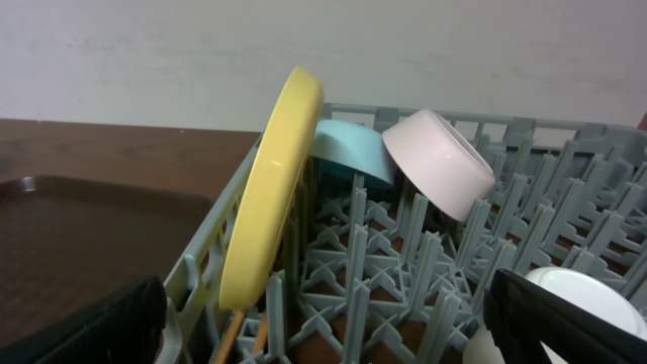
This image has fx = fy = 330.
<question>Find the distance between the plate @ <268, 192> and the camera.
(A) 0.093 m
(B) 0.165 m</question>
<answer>B</answer>
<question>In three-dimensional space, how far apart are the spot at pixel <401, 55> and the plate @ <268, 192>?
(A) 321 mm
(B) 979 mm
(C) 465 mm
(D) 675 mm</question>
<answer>C</answer>
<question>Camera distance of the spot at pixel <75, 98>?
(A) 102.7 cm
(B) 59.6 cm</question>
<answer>B</answer>
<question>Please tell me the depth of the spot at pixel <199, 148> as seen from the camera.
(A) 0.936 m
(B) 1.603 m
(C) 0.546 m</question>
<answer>C</answer>
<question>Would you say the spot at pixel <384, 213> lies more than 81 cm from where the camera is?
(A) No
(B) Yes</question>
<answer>A</answer>
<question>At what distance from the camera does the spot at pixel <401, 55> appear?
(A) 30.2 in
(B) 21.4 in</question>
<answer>B</answer>
